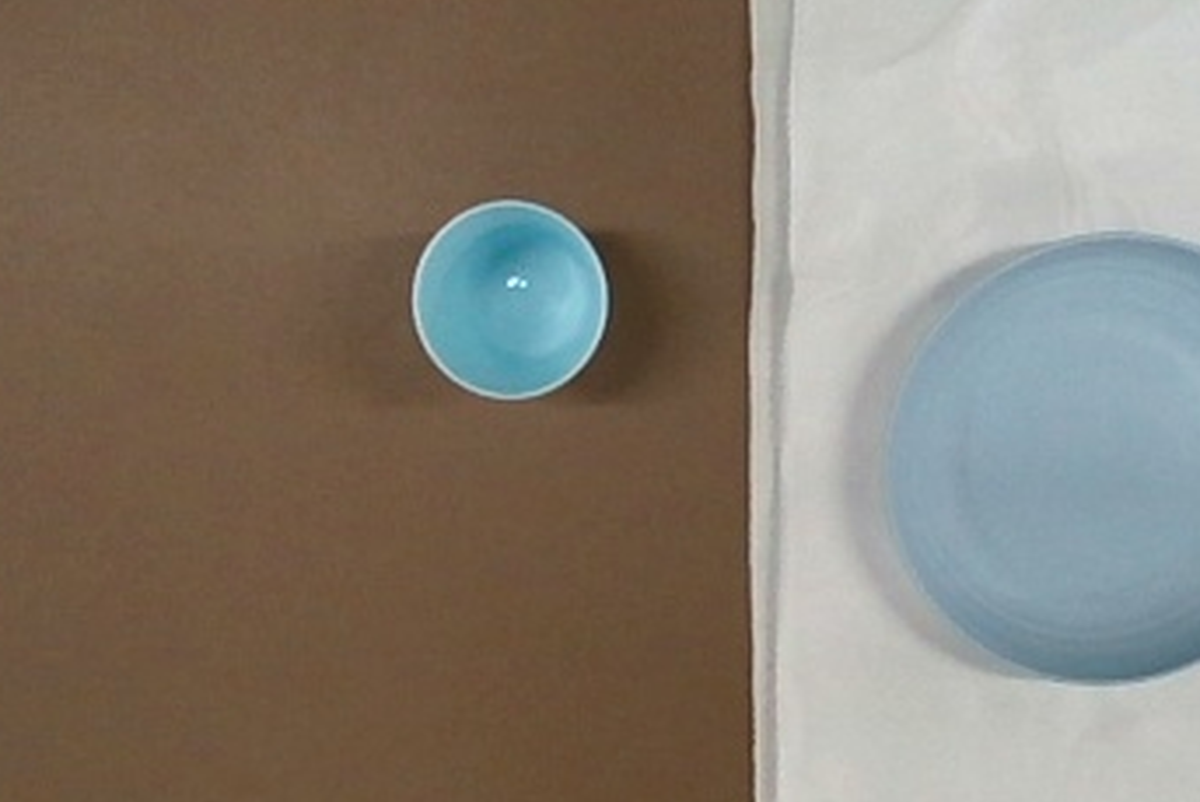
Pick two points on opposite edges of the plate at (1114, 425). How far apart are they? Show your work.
True span: about 19.6 cm
Edges: (1110, 236), (1110, 681)
Span in pixels = 681 - 236 = 445 px
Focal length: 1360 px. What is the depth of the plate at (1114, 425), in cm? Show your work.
Distance from the camera = focal length * true span / span in pixels = 1360 * 19.6 / 445 = 59.9 cm
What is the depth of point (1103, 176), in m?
0.591
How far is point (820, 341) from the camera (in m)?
0.604
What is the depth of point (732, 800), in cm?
63.3
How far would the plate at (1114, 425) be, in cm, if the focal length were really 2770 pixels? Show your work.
Distance from the camera = focal length * true span / span in pixels = 2770 * 19.6 / 445 = 122.0 cm
